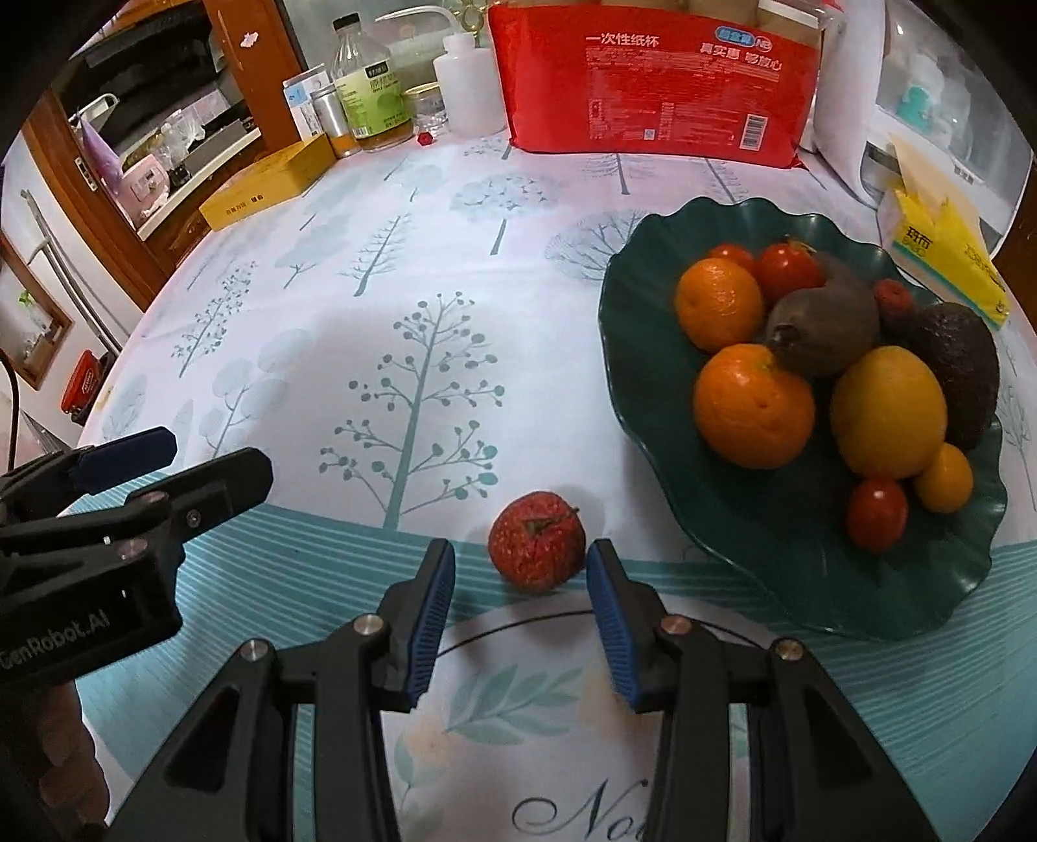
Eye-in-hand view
If this photo were printed as a transparency, would the dark green leaf-shaped plate near (794, 550) appear on the right or left when viewed face-down? Left.
Pushing the dark green leaf-shaped plate near (794, 550) leftward: does that bring it nearer the image centre? Yes.
